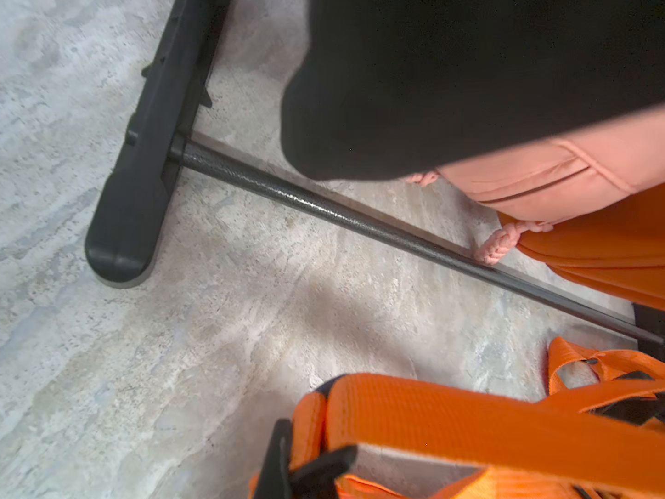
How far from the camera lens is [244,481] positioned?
0.15 metres

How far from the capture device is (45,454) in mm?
113

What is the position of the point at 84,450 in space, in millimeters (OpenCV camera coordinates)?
(-108, 82, 120)

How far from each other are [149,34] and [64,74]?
0.05 m

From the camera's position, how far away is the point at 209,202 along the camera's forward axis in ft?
0.55

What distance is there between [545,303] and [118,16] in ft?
1.26

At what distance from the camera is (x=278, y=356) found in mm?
173

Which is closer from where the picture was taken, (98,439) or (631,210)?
(98,439)

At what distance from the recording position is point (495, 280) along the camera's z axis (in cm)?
26.9

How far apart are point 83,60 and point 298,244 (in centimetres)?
14.4

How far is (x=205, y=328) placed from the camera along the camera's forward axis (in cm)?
15.5

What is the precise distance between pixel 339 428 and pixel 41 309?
0.14 metres

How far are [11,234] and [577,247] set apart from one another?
29.6cm

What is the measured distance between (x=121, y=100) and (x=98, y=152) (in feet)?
0.10

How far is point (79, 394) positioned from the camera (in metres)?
0.12

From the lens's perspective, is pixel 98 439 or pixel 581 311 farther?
pixel 581 311

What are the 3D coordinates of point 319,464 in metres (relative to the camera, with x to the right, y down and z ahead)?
(-0.003, 0.045, 0.068)

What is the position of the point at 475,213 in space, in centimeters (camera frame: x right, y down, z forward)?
(12.2, -2.8, 28.7)

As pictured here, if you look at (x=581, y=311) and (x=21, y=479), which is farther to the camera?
(x=581, y=311)

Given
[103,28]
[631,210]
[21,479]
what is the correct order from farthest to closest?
1. [631,210]
2. [103,28]
3. [21,479]

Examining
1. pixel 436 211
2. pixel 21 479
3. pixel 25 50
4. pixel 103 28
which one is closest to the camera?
pixel 21 479

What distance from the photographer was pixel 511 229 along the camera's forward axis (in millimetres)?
234

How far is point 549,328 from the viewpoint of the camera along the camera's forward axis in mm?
318
